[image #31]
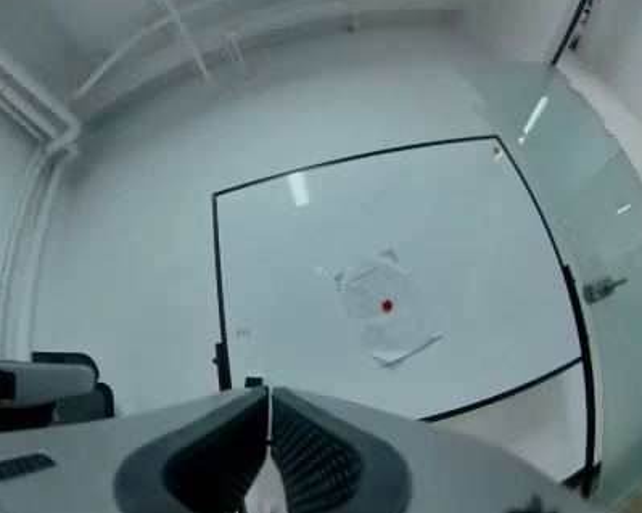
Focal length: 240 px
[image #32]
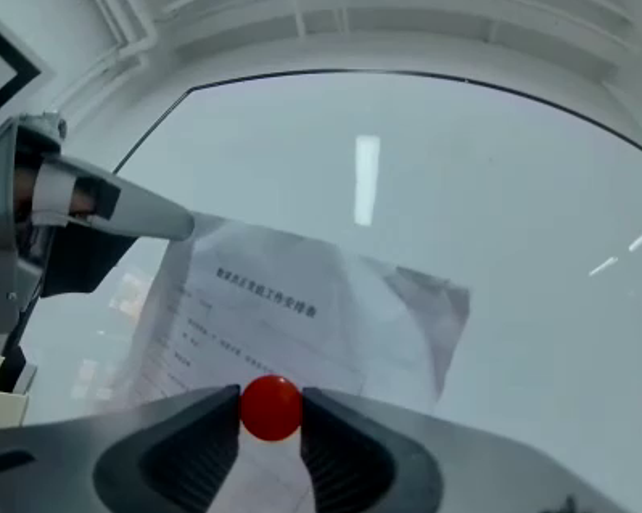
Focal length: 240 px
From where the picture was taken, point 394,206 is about 0.25 m away.
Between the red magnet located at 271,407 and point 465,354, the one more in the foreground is the red magnet located at 271,407.
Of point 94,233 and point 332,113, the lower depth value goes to point 94,233.
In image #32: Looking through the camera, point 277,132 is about 0.34 m away.
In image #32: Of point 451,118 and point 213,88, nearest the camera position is point 451,118.
